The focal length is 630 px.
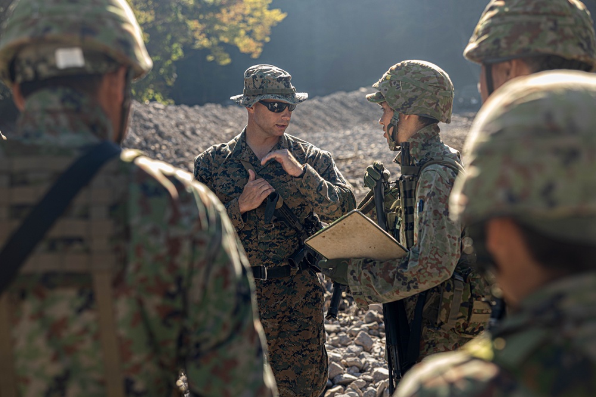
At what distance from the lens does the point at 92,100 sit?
1796mm

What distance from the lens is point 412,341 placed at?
11.1 ft

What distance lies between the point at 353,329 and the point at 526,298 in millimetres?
5008

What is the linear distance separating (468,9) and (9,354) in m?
54.9

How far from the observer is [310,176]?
4078mm

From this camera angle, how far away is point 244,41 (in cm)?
4119

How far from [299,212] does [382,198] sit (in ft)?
2.00

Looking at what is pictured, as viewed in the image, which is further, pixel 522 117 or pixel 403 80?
pixel 403 80

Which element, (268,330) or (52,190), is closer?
(52,190)

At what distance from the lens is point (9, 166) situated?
168 cm

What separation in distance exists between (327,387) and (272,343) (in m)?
1.24

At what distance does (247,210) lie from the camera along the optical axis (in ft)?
13.5

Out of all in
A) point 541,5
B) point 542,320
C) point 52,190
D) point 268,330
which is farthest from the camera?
point 268,330

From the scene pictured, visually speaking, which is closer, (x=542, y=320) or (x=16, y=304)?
(x=542, y=320)

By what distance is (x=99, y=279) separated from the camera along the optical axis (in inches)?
64.4

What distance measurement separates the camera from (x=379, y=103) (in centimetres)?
365

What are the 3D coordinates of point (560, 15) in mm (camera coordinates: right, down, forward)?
(1063, -743, 2537)

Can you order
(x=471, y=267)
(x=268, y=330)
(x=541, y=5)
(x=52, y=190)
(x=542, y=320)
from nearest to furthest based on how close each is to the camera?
(x=542, y=320)
(x=52, y=190)
(x=541, y=5)
(x=471, y=267)
(x=268, y=330)

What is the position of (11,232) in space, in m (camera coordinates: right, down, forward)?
(-0.75, 0.09, 1.63)

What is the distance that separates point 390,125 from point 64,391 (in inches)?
93.9

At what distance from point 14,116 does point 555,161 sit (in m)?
20.4

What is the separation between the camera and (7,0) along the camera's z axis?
16922 mm

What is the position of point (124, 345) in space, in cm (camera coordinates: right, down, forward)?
(-46, 39, 168)
